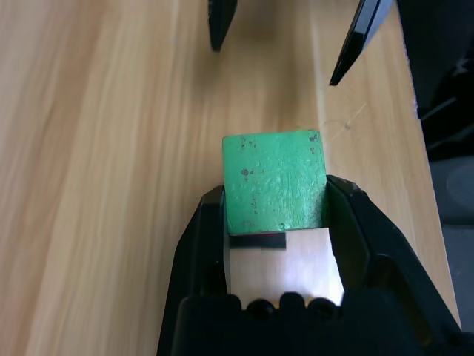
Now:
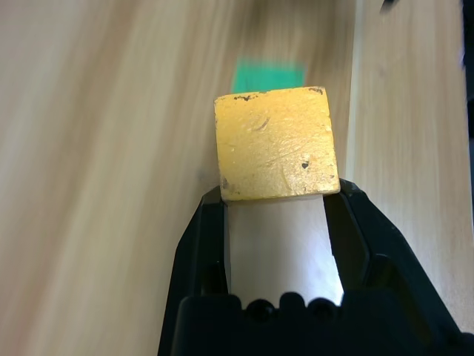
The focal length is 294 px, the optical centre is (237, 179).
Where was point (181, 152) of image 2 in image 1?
[155, 227]
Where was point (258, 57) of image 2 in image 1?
[224, 116]
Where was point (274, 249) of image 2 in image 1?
hidden
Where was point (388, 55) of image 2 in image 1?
[350, 107]
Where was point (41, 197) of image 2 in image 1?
out of view
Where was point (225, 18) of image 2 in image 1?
[186, 77]
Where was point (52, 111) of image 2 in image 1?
[4, 193]
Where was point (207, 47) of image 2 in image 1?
[170, 108]
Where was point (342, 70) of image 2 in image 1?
[309, 125]
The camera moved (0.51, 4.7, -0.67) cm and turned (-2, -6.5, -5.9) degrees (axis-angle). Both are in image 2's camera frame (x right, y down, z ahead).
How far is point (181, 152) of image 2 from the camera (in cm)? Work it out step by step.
Same point in image 1: (155, 227)
Lens distortion: small
Without the rotation = (155, 227) rotated by (2, 6.5, 5.9) degrees = (186, 209)
Parallax in y = 209 − 152 = 57 px
Pixels from centre = 209 − 179 = 30 px
Depth = (focal length × move down − pixels from centre × move ahead) / parallax = (294 × 4.7 − 30 × (-0.67)) / 57 = (1381.8 − (-20.1)) / 57 = 1401.9 / 57 = 24.6 cm
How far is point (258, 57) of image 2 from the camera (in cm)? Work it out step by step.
Same point in image 1: (224, 116)
Lens distortion: small
Without the rotation = (224, 116) rotated by (2, 6.5, 5.9) degrees = (265, 106)
Parallax in y = 106 − 57 = 49 px
Pixels from centre = 106 − 179 = -73 px
Depth = (focal length × move down − pixels from centre × move ahead) / parallax = (294 × 4.7 − (-73) × (-0.67)) / 49 = (1381.8 − 48.91) / 49 = 1332.89 / 49 = 27.2 cm
